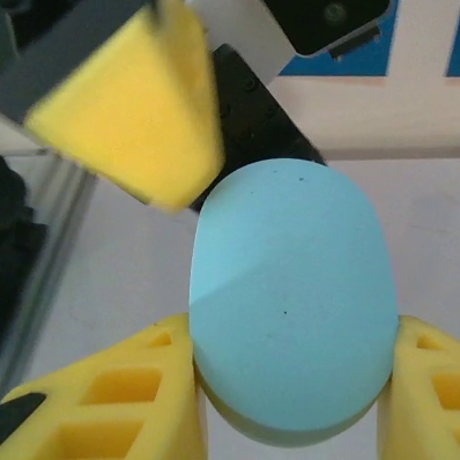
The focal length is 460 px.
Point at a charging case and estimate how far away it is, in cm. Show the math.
Pixel: (292, 292)
Opposite edges: (189, 312), (394, 292)
Span in the image = √((394 - 189)² + (312 - 292)²) = 206 px
Actual span ≈ 4.0 cm
Depth = focal length × actual span / span in the image = 460 × 4.0 / 206 = 8.9 cm
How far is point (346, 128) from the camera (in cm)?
81.4
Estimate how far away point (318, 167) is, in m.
0.10
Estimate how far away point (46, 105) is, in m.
0.09
